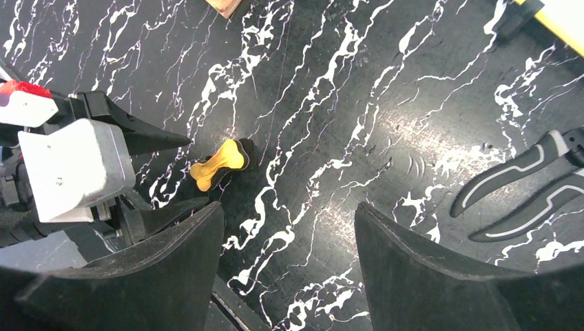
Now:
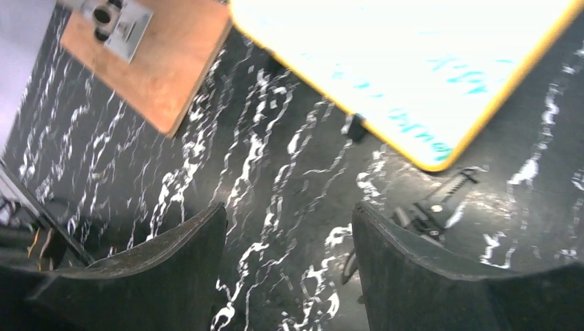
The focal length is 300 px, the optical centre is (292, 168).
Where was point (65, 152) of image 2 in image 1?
[69, 27]
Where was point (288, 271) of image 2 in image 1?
[376, 196]
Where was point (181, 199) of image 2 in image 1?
[233, 97]
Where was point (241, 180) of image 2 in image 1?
[323, 80]
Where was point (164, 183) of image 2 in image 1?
[211, 75]
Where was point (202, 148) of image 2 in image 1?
[270, 36]
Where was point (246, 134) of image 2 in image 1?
[338, 22]
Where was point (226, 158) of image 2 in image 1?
[304, 50]
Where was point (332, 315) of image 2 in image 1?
hidden
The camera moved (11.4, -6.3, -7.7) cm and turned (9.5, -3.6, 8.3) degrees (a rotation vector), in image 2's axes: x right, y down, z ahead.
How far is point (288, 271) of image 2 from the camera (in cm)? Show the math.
Same point in image 1: (376, 196)
Lens distortion: small
Without the rotation = (376, 196) rotated by (-9.5, 3.6, -8.3) degrees = (406, 234)
Disparity in x = 406 - 288 = 118 px
Pixels from centre = 406 - 292 = 114 px
Depth = (focal length · move right - pixels from centre · move ahead) / disparity = (300 · 11.4 - 114 · (-7.7)) / 118 = (3420 - (-877.8)) / 118 = 4297.8 / 118 = 36.4 cm
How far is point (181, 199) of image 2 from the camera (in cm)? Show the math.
Same point in image 1: (233, 97)
Lens distortion: small
Without the rotation = (233, 97) rotated by (-9.5, 3.6, -8.3) degrees = (248, 156)
Disparity in x = 248 - 181 = 67 px
Pixels from centre = 248 - 292 = -44 px
Depth = (focal length · move right - pixels from centre · move ahead) / disparity = (300 · 11.4 - (-44) · (-7.7)) / 67 = (3420 - 338.8) / 67 = 3081.2 / 67 = 46.0 cm
